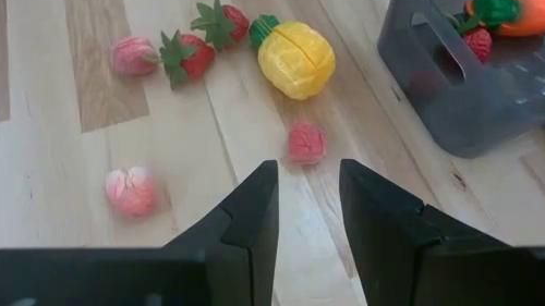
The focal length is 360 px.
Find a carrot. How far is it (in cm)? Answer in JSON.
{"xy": [525, 12], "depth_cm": 28.8}
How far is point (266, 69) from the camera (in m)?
0.25
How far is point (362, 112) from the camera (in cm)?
26.7
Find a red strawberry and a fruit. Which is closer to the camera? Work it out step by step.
Red strawberry: at (476, 38), depth ≈ 27.7 cm
Fruit: at (294, 50), depth ≈ 23.6 cm
Compare the depths: 23.6 < 27.7
Answer: fruit
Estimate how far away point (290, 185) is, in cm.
23.5
